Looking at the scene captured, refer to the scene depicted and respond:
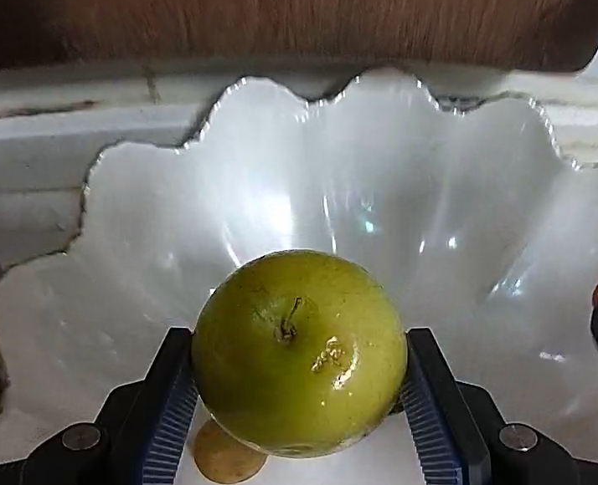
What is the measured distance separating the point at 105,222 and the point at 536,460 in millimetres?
157

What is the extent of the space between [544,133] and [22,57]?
21.9 centimetres

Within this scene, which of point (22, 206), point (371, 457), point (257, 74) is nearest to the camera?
point (371, 457)

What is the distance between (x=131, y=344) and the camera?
18.5 centimetres

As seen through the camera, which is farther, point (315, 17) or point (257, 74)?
point (257, 74)

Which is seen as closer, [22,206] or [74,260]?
[74,260]

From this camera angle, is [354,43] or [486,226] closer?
[354,43]

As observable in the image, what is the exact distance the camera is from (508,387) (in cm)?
20.7

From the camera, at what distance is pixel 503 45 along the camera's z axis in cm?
17.3

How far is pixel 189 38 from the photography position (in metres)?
0.166

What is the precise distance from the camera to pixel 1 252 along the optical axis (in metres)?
0.243

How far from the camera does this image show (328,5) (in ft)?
0.519

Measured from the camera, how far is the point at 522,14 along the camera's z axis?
0.525 ft

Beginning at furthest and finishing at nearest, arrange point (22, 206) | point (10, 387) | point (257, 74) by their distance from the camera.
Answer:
point (22, 206) → point (257, 74) → point (10, 387)

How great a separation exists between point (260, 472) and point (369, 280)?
0.370 ft

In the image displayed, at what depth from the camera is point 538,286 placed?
0.223 m

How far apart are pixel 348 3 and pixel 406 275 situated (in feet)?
0.408

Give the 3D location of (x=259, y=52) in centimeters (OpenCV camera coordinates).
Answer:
(-1.4, -6.8, 17.5)

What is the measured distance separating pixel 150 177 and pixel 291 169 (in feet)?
0.201

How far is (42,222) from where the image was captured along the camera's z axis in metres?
0.252

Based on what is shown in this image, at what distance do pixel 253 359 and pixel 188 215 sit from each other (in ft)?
0.366

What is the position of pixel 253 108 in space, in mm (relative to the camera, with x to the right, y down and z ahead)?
(-19, -54, 203)

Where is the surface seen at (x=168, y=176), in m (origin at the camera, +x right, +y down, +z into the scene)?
(-0.050, -0.025, 0.192)
